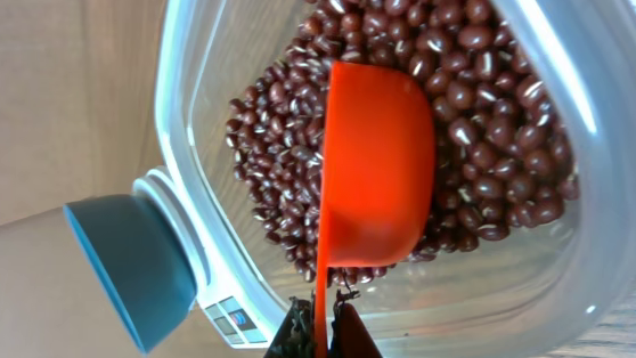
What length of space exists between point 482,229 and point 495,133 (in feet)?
0.090

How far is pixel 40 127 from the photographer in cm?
62.3

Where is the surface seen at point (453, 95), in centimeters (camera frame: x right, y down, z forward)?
(3.5, -2.1, 9.4)

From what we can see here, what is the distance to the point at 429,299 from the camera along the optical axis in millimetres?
183

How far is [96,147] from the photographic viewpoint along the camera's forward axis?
0.740 meters

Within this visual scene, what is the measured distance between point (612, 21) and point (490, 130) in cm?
3.7

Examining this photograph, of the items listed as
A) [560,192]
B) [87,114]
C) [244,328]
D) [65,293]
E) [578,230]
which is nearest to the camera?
[560,192]

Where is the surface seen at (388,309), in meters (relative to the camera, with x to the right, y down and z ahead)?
(0.041, 0.076, 0.212)

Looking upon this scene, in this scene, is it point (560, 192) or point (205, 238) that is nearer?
point (560, 192)

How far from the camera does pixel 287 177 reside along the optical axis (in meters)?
0.146

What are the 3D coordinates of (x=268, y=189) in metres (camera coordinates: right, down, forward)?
(-0.021, 0.005, 0.158)

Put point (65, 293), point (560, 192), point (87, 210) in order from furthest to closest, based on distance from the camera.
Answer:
point (65, 293) > point (87, 210) > point (560, 192)

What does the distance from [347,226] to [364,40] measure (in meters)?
0.056

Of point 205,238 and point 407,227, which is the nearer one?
point 407,227

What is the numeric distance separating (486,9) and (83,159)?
2.955 ft

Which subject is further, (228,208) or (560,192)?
(228,208)

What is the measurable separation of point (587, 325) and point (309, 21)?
144 mm

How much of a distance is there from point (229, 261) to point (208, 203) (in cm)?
6.0

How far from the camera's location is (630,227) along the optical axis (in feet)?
0.339

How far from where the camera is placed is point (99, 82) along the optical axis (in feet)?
1.703

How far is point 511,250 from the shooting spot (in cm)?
13.9

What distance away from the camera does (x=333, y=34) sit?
0.117 metres

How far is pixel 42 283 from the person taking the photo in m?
0.956
